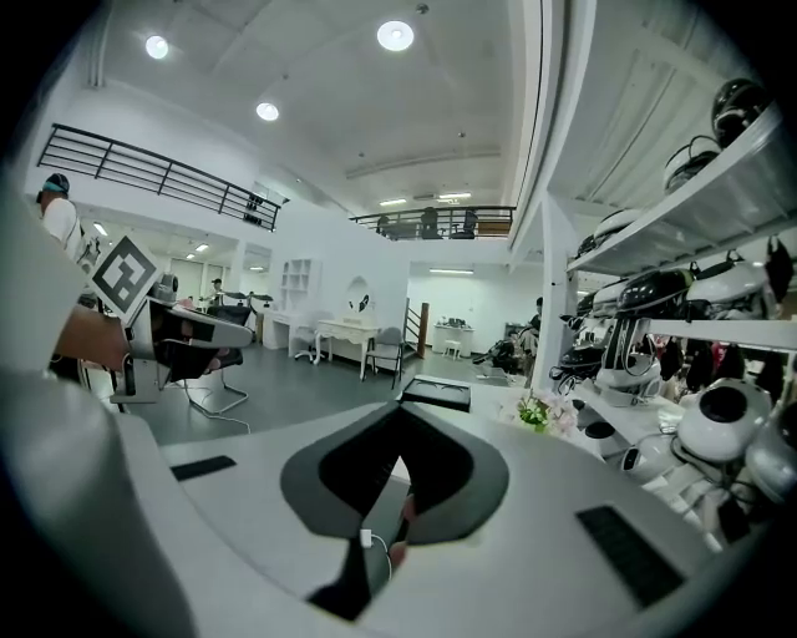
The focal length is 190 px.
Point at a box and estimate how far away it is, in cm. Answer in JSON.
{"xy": [435, 393], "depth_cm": 66.2}
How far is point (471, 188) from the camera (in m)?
6.284
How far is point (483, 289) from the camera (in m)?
4.912
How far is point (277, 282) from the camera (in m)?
4.019
